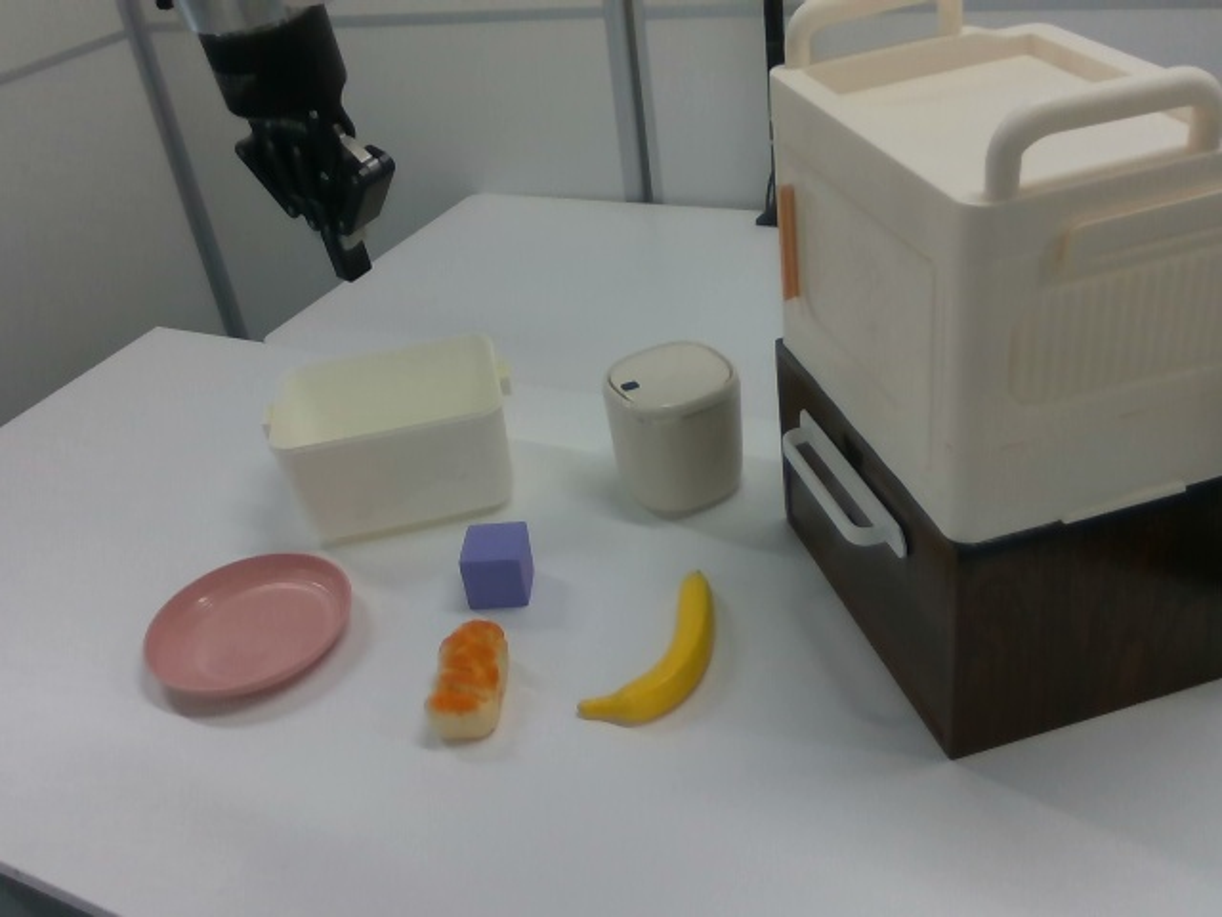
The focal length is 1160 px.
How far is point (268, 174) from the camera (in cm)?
75.5
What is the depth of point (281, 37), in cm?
65.2
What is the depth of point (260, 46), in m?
0.65
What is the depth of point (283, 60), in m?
0.66
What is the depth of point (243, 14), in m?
0.63
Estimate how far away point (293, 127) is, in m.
0.71
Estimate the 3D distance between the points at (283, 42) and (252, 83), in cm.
3.0
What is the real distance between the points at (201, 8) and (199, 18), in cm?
0.7
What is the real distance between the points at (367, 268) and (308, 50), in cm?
15.5
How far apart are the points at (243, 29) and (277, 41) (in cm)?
2.0
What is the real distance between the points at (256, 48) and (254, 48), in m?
0.001
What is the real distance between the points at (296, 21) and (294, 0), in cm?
4.1
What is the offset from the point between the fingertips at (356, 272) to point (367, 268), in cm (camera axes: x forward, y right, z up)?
-1.1, 1.0, 0.1
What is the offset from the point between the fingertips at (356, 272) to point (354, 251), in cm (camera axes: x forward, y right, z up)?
-2.6, 0.4, 1.0
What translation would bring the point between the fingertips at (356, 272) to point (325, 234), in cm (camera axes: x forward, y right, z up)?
-2.7, -1.4, 2.1
